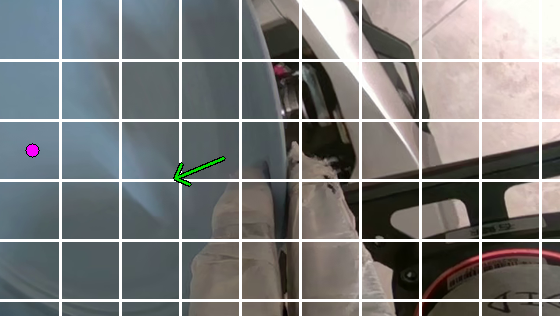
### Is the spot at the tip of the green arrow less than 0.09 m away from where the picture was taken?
no

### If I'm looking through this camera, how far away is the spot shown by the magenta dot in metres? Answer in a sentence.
The depth of the spot shown by the magenta dot is 0.184 m.

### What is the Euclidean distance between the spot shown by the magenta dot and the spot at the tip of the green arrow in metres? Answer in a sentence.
The vector from the spot shown by the magenta dot to the spot at the tip of the green arrow has a length of 0.061 m.

